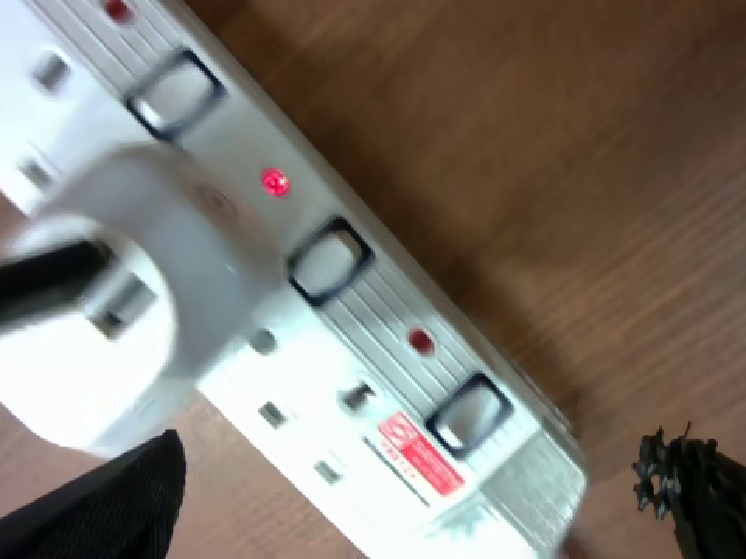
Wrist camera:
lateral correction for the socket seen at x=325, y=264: left
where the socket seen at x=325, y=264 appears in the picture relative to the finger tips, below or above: above
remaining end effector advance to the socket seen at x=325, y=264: 0.044 m
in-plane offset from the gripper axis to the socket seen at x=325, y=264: 0.025 m to the left / 0.022 m up
